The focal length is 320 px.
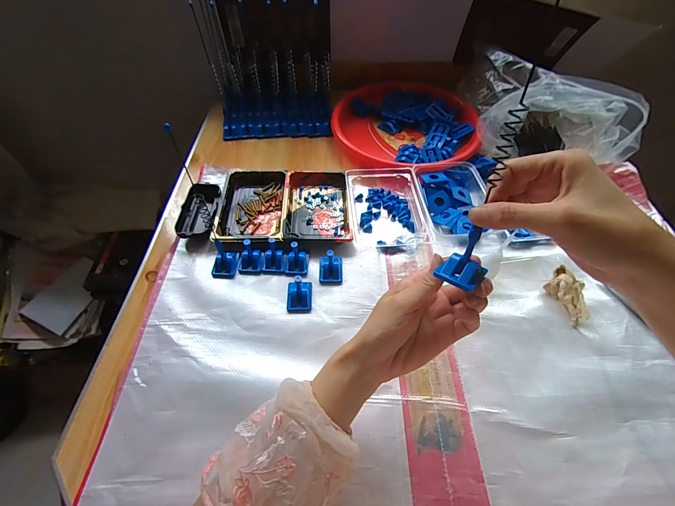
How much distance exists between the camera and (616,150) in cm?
56.8

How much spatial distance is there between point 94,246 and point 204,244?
73.2cm

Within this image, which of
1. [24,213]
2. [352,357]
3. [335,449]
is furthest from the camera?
[24,213]

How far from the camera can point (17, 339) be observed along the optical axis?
2.966 feet

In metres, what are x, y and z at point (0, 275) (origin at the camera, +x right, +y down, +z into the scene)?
(-0.970, 0.065, 0.929)

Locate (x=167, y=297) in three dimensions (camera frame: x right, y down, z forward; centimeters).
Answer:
(-24.0, 6.2, 45.6)

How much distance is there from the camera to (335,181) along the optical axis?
601 millimetres

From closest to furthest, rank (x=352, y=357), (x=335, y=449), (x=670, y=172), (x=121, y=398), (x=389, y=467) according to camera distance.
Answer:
(x=335, y=449)
(x=352, y=357)
(x=389, y=467)
(x=121, y=398)
(x=670, y=172)

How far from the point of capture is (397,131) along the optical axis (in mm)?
696

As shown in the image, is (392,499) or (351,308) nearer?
(392,499)

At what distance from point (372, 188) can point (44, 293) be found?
1018 millimetres

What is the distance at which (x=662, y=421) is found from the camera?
36.4 centimetres

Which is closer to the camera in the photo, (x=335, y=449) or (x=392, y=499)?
(x=335, y=449)

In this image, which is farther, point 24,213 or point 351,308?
point 24,213

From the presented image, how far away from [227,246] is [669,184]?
1.55 meters

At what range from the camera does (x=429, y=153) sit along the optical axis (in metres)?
0.63

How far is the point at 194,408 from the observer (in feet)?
1.19

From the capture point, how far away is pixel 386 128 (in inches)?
27.51

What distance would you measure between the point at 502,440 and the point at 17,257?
4.209 feet

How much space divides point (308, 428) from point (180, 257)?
0.35 meters

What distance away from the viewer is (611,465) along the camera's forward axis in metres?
0.34

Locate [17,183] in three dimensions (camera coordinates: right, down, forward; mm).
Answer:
(-897, -195, 906)

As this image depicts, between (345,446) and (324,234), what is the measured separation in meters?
0.32
